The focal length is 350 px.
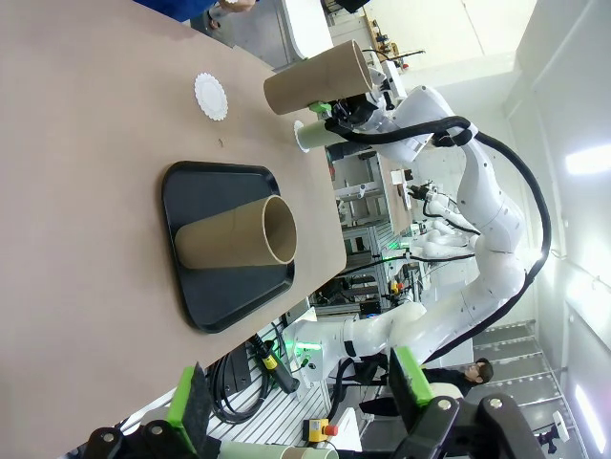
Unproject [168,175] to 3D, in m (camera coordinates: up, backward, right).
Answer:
(0.081, -0.448, -0.188)

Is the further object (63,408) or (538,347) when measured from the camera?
(538,347)

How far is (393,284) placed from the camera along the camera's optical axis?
2.584m

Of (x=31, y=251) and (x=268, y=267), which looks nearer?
(x=31, y=251)

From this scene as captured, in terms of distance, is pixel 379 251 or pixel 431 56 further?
pixel 431 56

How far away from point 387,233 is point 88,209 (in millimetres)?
2433

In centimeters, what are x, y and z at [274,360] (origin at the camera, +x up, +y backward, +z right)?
(-32.1, -84.6, -7.8)

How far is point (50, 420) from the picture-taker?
9.52 inches

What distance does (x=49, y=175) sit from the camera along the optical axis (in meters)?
0.289

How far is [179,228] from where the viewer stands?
1.531ft

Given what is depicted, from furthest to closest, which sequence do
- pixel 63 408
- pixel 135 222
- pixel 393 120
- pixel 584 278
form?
pixel 584 278, pixel 393 120, pixel 135 222, pixel 63 408

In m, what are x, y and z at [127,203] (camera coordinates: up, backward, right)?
(0.039, -0.388, -0.219)

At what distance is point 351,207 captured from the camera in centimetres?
282.8

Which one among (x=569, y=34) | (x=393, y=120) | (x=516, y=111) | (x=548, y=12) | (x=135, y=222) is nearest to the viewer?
(x=135, y=222)

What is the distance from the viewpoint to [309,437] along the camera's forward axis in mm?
999

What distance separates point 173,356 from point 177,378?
3.1 cm

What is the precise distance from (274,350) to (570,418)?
381.5cm

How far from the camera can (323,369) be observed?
102.8cm

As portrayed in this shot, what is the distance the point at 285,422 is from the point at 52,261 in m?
0.840

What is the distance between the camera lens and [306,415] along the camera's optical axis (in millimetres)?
1045

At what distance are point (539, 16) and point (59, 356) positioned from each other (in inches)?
153.45

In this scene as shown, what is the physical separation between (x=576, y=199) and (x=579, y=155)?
0.445m

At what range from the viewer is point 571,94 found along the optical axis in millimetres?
2230
